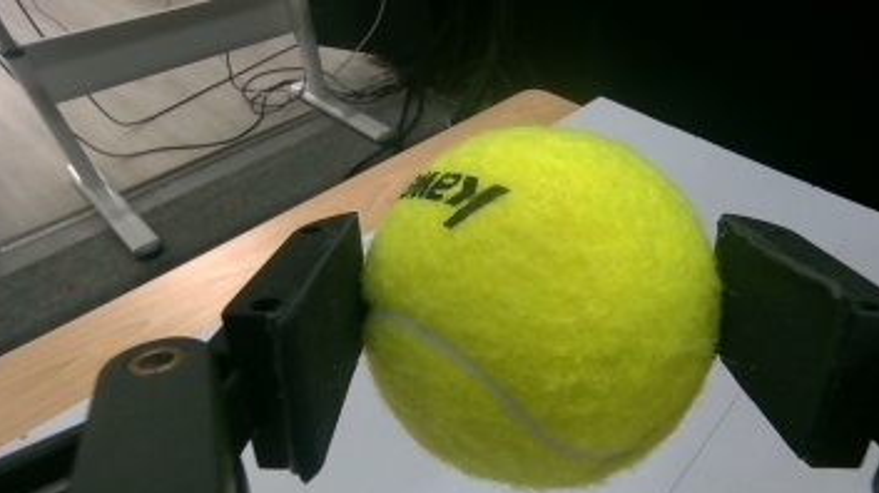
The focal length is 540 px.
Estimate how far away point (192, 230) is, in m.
1.494
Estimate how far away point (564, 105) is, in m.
0.665
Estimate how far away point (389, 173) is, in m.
0.555
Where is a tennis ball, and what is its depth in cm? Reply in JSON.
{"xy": [541, 280], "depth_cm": 6.7}
